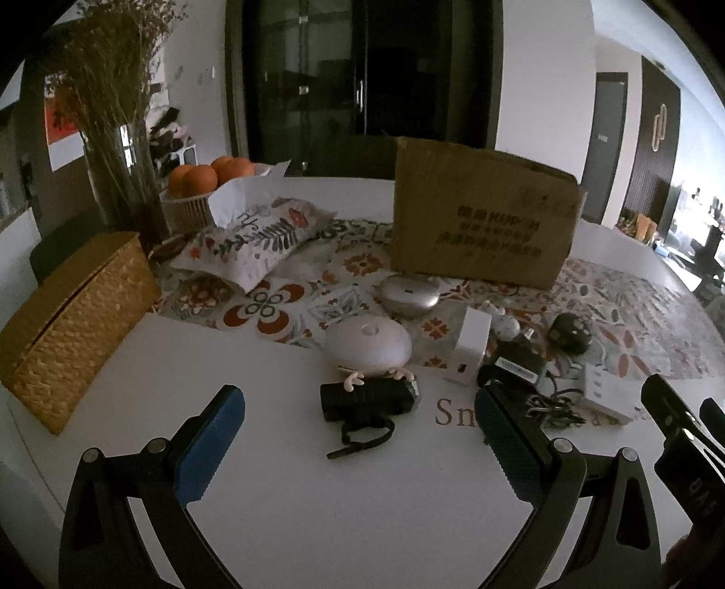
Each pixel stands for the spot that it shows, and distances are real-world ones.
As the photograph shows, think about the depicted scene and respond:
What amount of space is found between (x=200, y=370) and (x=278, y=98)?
175.6cm

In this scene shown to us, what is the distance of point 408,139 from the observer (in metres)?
0.344

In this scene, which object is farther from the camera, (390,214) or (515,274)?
(390,214)

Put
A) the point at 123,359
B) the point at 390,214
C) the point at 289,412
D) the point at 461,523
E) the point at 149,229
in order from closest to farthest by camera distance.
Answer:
1. the point at 461,523
2. the point at 289,412
3. the point at 123,359
4. the point at 149,229
5. the point at 390,214

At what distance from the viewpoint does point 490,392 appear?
9.4cm

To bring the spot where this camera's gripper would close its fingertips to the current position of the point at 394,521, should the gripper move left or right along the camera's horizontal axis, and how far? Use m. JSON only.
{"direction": "right", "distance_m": 0.023}

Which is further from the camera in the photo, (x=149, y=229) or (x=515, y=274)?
(x=149, y=229)

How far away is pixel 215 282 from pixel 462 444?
334mm

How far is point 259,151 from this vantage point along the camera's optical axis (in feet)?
5.078

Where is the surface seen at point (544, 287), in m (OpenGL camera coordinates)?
(0.247, 0.028, -0.313)

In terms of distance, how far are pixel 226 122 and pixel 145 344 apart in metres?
1.731

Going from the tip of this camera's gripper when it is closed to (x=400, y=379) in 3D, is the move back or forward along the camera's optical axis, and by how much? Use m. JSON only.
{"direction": "forward", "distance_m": 0.061}

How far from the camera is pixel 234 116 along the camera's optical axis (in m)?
1.290

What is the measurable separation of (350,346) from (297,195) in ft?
1.631

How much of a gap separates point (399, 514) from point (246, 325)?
0.737 ft

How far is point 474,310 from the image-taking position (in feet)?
0.743

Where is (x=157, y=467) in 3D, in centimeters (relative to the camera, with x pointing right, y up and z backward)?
(-5.5, -4.4, -5.2)

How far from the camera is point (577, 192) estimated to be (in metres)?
0.224

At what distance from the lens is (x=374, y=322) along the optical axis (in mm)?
220

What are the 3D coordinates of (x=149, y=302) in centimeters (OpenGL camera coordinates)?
(-27.6, 0.7, -28.9)

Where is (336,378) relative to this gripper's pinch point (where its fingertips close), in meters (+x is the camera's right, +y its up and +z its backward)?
(-0.019, -0.024, -0.097)

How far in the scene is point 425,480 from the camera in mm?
161

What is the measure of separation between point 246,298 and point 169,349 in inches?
4.27

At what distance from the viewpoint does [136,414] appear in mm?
181

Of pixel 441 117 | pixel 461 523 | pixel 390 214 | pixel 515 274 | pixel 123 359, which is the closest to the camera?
pixel 461 523

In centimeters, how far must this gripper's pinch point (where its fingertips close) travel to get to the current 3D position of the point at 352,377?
6.1

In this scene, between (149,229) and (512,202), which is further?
(149,229)
